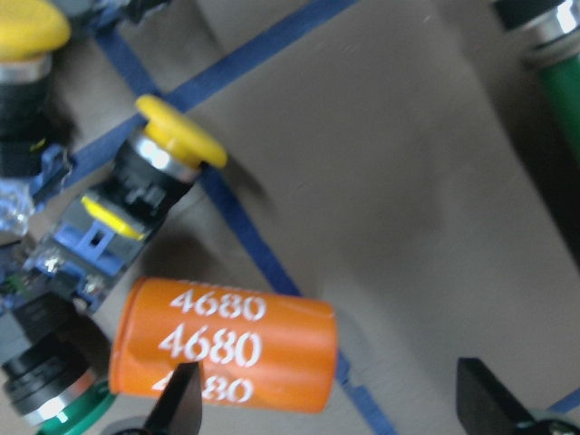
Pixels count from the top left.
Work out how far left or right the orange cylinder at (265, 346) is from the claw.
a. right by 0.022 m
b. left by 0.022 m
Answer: b.
